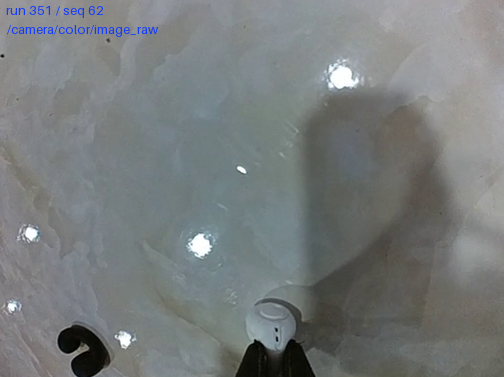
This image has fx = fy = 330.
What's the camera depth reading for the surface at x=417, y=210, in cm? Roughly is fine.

9 centimeters, roughly.

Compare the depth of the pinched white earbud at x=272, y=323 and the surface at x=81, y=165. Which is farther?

The surface at x=81, y=165 is further away.

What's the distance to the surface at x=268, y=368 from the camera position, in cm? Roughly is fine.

9 centimeters, roughly.

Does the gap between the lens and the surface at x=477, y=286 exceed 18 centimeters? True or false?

False.

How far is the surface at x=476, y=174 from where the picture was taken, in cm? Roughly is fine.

It's roughly 8 centimeters from the lens.

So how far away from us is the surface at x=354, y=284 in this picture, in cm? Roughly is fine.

It's about 10 centimeters away.

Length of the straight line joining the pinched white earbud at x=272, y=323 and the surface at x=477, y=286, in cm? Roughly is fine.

Around 7 centimeters, point to point.

